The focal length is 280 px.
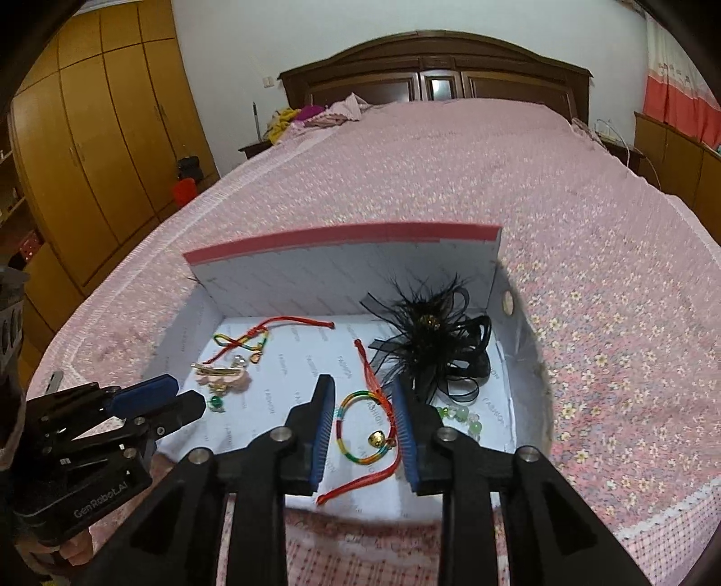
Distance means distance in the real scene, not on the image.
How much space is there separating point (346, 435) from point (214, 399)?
0.383 ft

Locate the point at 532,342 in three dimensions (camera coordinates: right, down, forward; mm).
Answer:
(98, 17, 137)

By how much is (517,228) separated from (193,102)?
2.601 m

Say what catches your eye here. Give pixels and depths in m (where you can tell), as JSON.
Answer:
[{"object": "black feather hairpiece", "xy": [433, 342], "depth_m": 0.161}, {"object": "wooden headboard", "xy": [433, 76]}, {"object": "white shoebox", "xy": [342, 270], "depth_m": 0.213}, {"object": "bell", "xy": [376, 439], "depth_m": 0.159}]

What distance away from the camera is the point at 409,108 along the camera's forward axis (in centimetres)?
105.9

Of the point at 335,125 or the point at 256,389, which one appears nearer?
the point at 256,389

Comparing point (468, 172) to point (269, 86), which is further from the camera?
point (269, 86)

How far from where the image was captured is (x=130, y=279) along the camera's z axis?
1.381 ft

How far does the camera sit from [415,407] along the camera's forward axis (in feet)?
0.314

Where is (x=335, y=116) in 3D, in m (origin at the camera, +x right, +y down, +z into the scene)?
(-0.127, -0.958, 1.103)

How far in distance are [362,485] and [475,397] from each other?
9.0 cm

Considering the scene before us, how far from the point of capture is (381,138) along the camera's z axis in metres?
0.792

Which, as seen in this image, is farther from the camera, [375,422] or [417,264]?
[417,264]

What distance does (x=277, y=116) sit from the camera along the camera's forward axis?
148.1 centimetres

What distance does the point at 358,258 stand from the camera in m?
0.201

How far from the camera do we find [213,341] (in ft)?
0.843

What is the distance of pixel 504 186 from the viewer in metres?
0.382

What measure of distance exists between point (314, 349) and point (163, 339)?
0.461 feet
